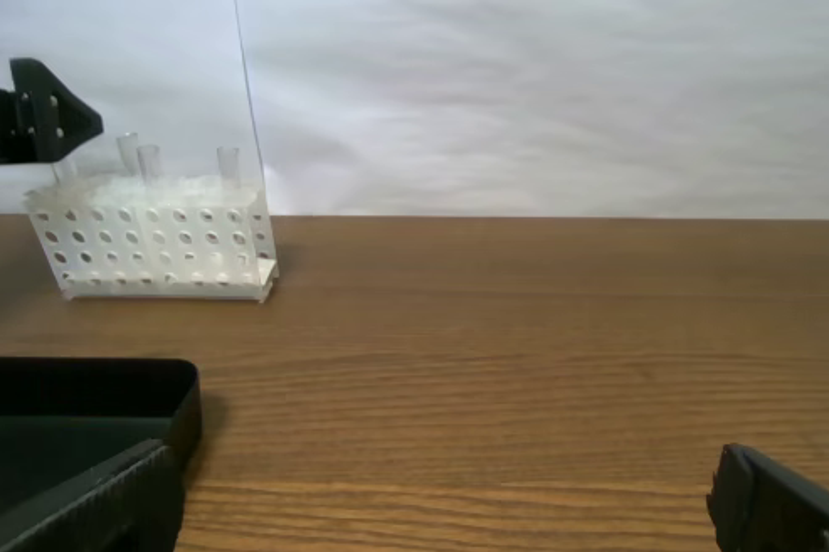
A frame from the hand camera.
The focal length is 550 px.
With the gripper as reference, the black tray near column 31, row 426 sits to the left.
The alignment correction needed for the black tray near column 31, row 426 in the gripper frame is 10.5 inches left and 6.2 inches down.
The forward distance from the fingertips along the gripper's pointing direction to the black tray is 7.6 inches.
